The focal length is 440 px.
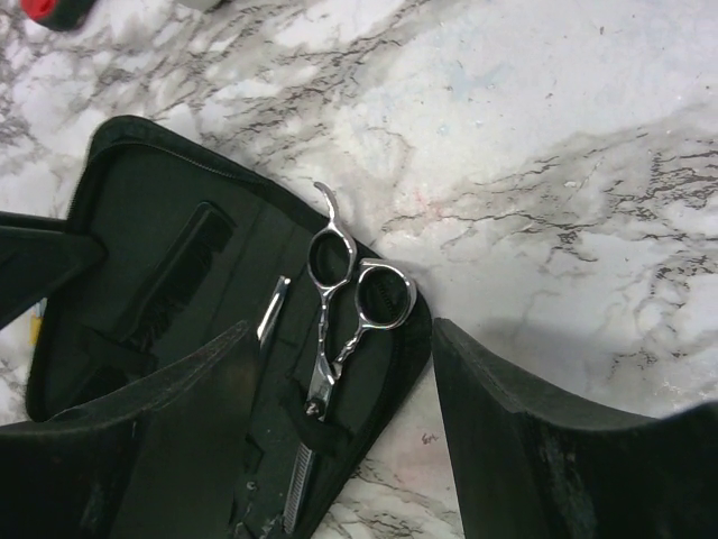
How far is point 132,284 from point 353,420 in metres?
0.14

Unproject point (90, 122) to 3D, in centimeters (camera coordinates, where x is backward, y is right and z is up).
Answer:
(-29.9, -18.6, 10.2)

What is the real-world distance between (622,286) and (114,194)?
0.23 metres

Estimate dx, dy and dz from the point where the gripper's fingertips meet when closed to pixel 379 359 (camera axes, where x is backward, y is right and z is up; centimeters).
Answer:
(-3.7, 1.4, -1.7)

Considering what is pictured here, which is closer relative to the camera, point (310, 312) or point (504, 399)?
point (504, 399)

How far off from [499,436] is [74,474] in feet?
0.21

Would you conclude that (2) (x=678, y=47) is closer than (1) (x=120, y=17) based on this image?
Yes

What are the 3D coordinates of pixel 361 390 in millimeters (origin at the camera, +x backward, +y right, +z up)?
(-190, 0, -51)

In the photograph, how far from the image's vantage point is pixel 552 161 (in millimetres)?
152

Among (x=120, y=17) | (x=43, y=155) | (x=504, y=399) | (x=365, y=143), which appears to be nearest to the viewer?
(x=504, y=399)

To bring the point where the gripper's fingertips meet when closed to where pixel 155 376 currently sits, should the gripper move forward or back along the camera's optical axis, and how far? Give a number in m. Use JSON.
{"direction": "back", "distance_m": 0.053}

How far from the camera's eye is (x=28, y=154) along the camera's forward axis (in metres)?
0.35

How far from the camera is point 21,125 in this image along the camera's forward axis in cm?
35.0

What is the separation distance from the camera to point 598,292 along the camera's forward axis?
0.482 feet

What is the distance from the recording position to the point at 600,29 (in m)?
0.14

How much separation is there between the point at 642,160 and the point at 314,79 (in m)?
0.14

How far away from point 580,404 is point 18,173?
0.44 meters

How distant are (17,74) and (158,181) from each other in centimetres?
24.5

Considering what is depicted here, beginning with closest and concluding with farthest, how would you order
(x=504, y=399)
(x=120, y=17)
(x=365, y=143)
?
(x=504, y=399) < (x=365, y=143) < (x=120, y=17)

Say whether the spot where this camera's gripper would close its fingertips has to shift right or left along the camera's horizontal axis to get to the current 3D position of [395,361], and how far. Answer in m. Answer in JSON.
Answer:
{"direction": "right", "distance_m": 0.020}

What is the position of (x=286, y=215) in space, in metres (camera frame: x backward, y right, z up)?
(-0.206, -0.035, 0.026)

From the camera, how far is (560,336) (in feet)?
0.50

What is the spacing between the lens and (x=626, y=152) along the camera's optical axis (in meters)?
0.14

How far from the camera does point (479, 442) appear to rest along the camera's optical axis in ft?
0.30

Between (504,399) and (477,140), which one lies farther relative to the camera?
(477,140)

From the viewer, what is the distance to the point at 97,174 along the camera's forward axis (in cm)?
21.5

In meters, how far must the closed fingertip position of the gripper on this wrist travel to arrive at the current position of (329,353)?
0.05
